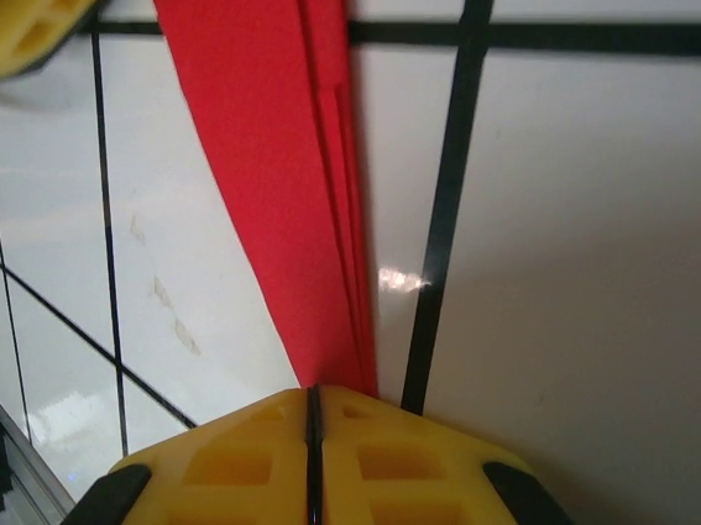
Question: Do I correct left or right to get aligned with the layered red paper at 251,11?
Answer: left

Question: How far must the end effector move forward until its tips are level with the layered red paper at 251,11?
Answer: approx. 0.022 metres

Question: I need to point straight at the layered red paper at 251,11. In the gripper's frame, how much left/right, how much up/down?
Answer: 0.011 metres left and 0.069 metres up

